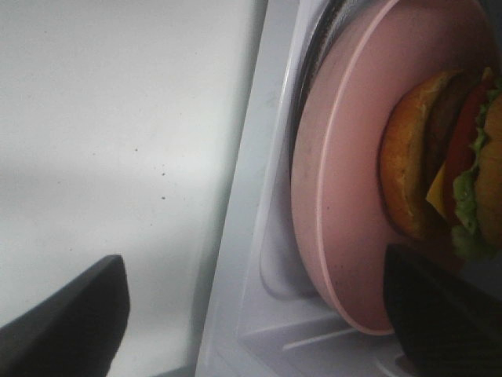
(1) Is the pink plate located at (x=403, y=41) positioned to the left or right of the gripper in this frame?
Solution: right
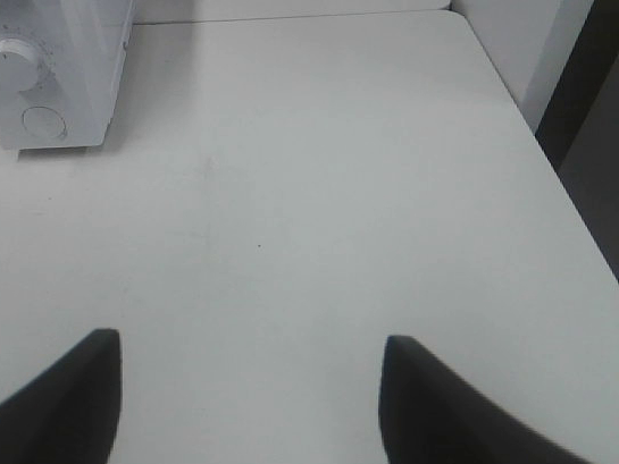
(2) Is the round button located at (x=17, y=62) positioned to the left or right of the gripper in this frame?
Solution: left
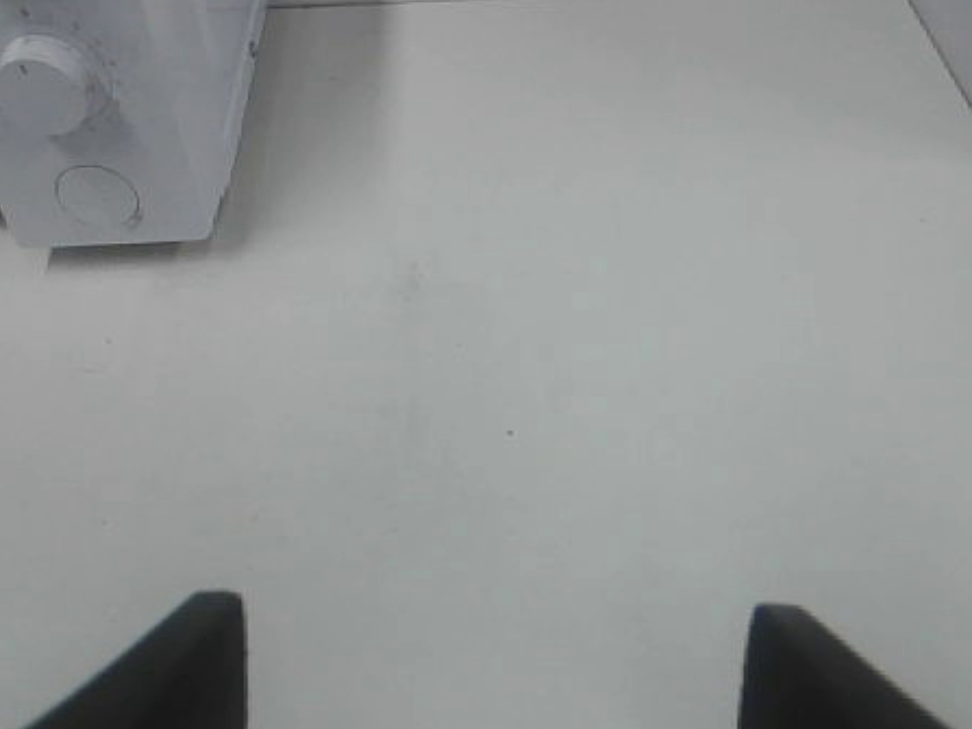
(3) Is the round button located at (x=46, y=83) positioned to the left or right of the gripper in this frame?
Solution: left
